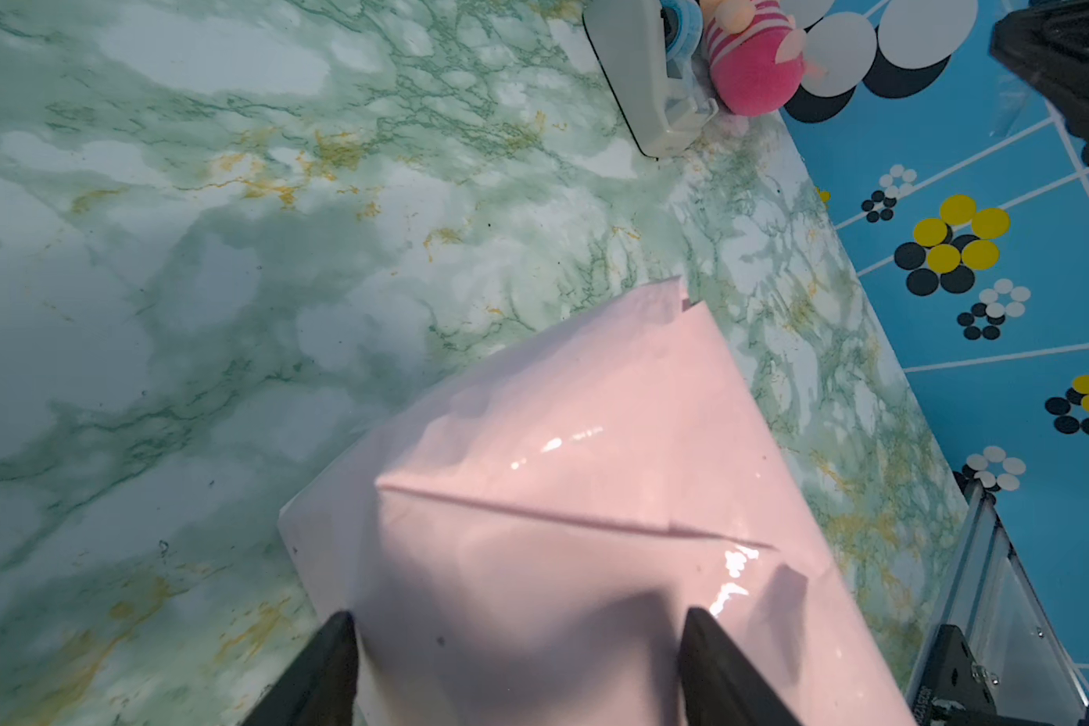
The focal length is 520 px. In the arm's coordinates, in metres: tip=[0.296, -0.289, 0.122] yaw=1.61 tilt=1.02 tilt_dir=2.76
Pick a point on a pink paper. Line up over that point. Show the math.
Pink paper: at (573, 497)
Going straight down, the gripper lands at: (510, 639)
Gap right in the picture ≈ 0.000 m
Gap up in the picture ≈ 0.021 m
Picture right, in the arm's axes = (cos(yaw), sin(yaw)) = (cos(1.61), sin(1.61)) = (-0.039, 0.999)
Picture up, in the arm's axes = (-sin(yaw), cos(yaw)) = (-0.999, -0.039)
Move = gap right × picture right + gap up × picture up = 0.000 × (-0.039, 0.999) + 0.021 × (-0.999, -0.039) = (-0.021, -0.001) m
New position = tip + move = (0.296, -0.289) + (-0.021, -0.001) = (0.275, -0.290) m
Length of the move = √((-0.021)² + (-0.001)²) = 0.021 m
Lined up already (within 0.02 m)? 0.021 ≥ 0.02, so no
